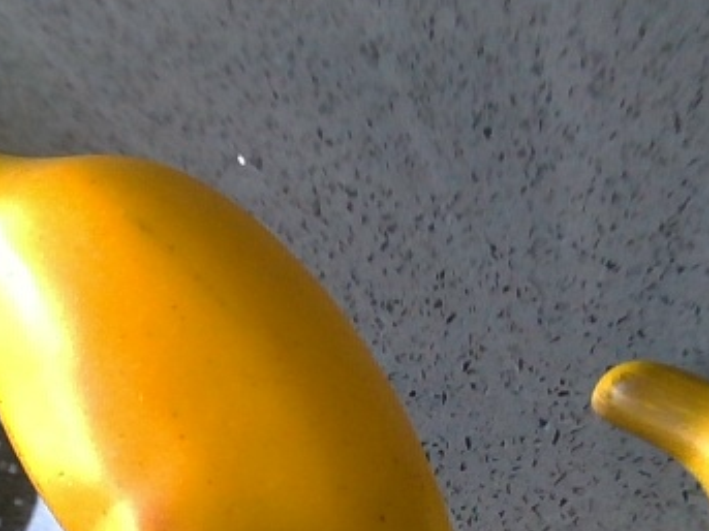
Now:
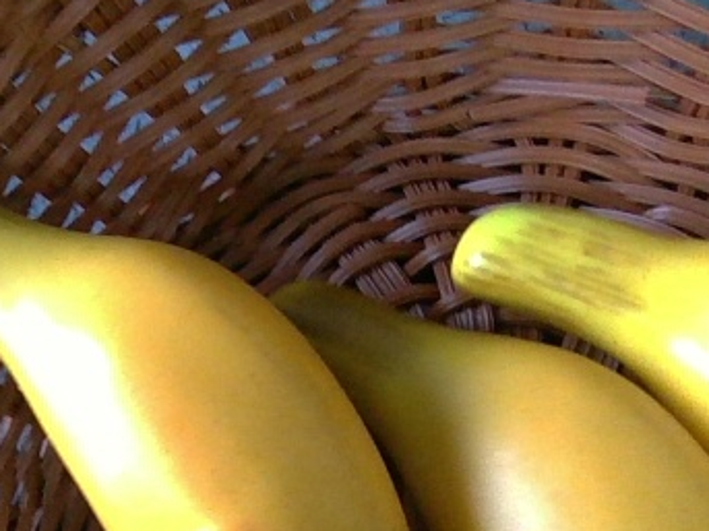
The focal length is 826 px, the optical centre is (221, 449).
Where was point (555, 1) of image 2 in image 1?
out of view
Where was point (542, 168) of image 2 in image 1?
out of view
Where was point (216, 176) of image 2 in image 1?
out of view
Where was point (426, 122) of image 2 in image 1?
out of view
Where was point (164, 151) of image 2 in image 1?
out of view
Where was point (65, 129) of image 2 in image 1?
out of view
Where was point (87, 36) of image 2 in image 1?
out of view
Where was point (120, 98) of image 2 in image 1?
out of view
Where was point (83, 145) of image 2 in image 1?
out of view
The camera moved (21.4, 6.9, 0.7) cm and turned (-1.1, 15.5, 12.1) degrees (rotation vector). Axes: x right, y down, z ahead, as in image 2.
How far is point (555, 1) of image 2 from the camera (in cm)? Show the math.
Match in image 1: out of view, so can't triangulate
Depth ≈ 12.6 cm
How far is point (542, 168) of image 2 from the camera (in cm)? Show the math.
Match in image 1: out of view, so can't triangulate
Depth ≈ 14.3 cm
